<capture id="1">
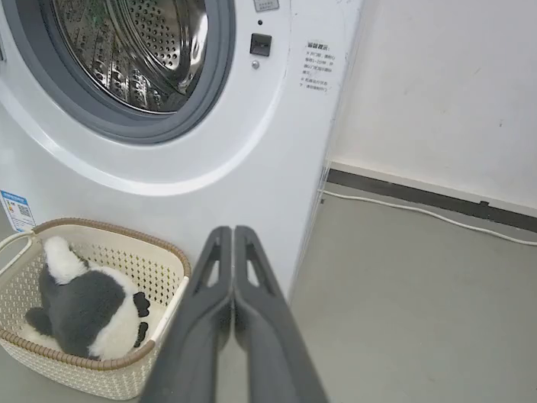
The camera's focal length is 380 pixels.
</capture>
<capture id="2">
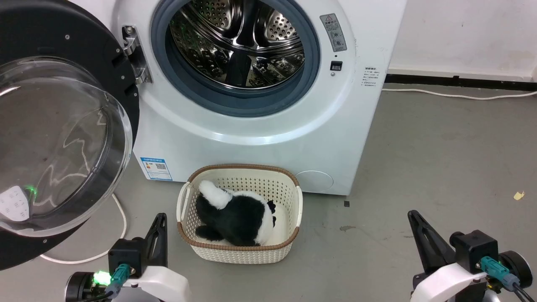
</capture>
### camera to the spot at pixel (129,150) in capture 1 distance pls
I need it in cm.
55.0 centimetres.

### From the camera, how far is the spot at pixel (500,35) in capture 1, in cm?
79.6 centimetres.

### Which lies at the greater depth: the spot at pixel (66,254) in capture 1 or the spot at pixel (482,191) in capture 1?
The spot at pixel (482,191) in capture 1.

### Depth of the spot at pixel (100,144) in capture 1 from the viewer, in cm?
56.2 centimetres.

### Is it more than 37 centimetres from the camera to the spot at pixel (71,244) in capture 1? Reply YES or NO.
YES.

